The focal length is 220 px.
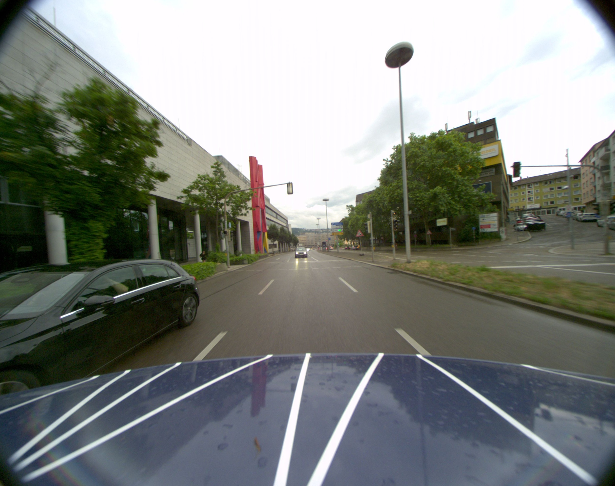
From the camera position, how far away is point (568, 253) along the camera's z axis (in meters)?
15.9

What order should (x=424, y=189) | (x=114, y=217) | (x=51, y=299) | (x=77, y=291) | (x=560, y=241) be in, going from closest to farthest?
(x=51, y=299) < (x=77, y=291) < (x=114, y=217) < (x=560, y=241) < (x=424, y=189)

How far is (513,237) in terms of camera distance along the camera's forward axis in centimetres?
3195

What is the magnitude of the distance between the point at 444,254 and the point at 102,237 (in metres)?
27.4

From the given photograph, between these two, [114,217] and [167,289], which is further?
[114,217]

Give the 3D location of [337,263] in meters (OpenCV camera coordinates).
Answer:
(2.50, 1.51, 18.53)

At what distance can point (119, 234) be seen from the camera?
1973 cm

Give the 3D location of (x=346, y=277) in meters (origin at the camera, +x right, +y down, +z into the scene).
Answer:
(1.83, 1.56, 10.59)

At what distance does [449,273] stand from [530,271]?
4.12 meters

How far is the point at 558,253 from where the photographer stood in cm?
1676

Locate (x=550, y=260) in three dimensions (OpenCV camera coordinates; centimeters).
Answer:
(1479, 93, 1321)

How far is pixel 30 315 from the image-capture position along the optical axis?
3096 mm

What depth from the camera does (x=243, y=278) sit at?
1118 cm

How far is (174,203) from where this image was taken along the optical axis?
22892 millimetres

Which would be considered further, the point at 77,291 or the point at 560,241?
the point at 560,241

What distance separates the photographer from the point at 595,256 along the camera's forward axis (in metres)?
13.5

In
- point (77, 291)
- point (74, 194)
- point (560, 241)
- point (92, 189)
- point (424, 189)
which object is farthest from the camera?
point (424, 189)

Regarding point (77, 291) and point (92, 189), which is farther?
point (92, 189)

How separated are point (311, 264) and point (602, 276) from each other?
47.7ft

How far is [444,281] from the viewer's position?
298 inches

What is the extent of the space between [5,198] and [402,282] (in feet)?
64.3

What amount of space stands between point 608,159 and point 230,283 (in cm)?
7421

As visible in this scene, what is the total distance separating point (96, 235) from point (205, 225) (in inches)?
1703
